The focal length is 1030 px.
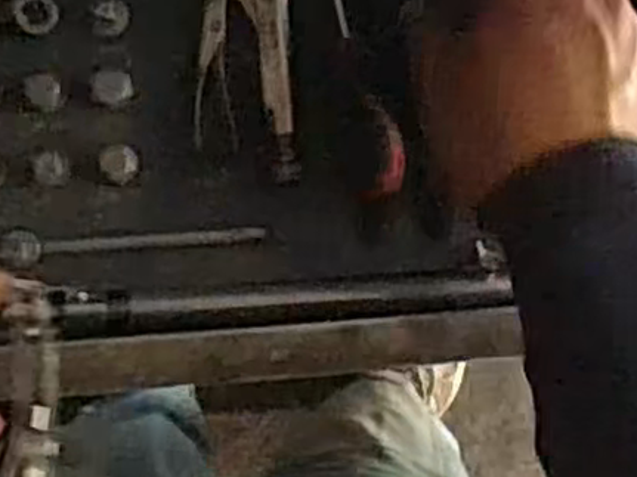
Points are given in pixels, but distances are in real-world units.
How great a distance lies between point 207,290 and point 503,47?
19.3cm

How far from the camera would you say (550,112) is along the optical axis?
368mm

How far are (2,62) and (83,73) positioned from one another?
3.6 cm

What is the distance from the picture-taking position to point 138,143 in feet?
1.58

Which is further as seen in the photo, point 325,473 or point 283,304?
point 325,473

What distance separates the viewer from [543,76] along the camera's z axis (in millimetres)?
370

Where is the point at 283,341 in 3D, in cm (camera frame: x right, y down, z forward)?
(-1.6, 4.7, 47.2)

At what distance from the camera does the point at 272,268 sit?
50.0 centimetres

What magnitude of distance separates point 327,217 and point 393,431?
311 mm

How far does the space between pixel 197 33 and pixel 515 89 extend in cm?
17.8

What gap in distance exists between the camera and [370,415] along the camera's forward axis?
2.580ft

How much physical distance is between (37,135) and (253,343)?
0.14 meters

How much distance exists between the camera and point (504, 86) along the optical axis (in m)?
0.37

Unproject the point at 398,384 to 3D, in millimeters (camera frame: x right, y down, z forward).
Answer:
(68, 125, 883)

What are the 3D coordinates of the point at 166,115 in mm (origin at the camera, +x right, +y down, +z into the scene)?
(-72, -58, 485)

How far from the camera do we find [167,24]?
1.582 feet

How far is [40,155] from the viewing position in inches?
18.39

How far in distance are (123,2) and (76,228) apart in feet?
0.35

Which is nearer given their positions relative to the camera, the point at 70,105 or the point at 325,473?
the point at 70,105

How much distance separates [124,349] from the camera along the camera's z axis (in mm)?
447
